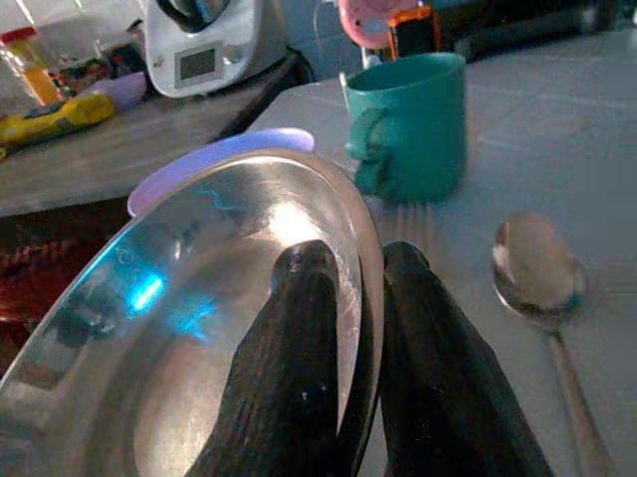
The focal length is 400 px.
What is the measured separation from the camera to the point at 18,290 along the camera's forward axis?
3.135 ft

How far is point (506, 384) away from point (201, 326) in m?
0.13

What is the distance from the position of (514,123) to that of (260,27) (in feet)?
1.99

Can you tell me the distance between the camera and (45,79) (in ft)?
3.38

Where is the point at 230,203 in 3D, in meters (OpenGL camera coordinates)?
(-0.036, 0.013, -0.165)

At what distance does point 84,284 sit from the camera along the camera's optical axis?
0.569 feet

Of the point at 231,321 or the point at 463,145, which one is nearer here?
the point at 231,321

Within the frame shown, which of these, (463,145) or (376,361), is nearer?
(376,361)

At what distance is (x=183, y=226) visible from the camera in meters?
0.17

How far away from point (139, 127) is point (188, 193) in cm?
74.5

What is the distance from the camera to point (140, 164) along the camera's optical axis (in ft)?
1.99

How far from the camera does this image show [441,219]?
0.27 m

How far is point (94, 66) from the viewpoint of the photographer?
1.06 metres

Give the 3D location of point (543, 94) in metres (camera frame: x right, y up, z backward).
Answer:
(0.218, 0.135, -0.389)

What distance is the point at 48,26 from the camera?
108.5cm

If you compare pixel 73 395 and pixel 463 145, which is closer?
pixel 73 395

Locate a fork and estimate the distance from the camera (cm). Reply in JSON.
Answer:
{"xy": [413, 224], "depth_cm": 26.9}

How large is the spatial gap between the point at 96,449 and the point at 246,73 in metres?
0.78

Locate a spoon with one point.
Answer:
(542,273)
